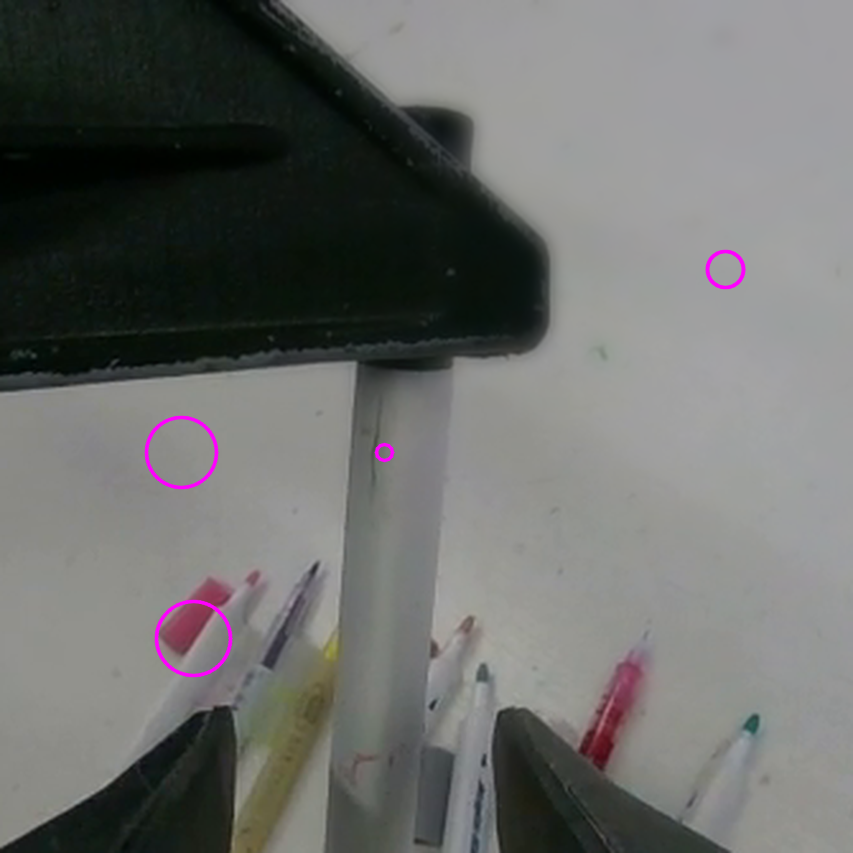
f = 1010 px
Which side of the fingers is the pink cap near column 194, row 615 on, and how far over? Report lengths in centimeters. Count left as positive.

+6.5

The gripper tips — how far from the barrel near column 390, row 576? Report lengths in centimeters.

2.8

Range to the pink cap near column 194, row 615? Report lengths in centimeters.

38.2

